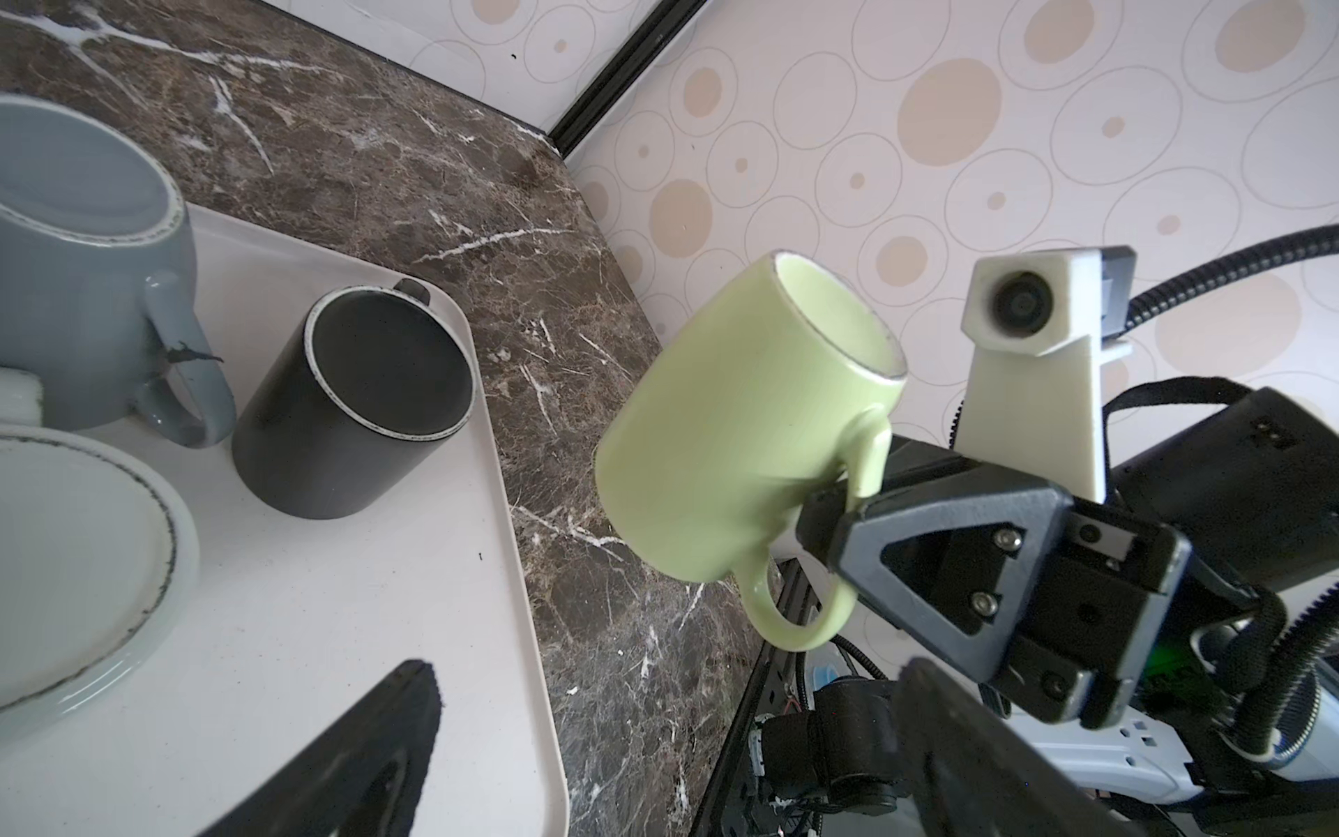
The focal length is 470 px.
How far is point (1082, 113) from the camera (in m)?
0.50
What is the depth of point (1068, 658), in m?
0.15
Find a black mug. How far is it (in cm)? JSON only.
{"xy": [365, 396], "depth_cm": 20.4}
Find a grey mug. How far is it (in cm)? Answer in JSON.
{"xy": [132, 280], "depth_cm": 15.9}
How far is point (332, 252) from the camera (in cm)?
31.5
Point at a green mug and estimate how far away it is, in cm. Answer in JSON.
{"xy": [760, 408], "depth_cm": 13.9}
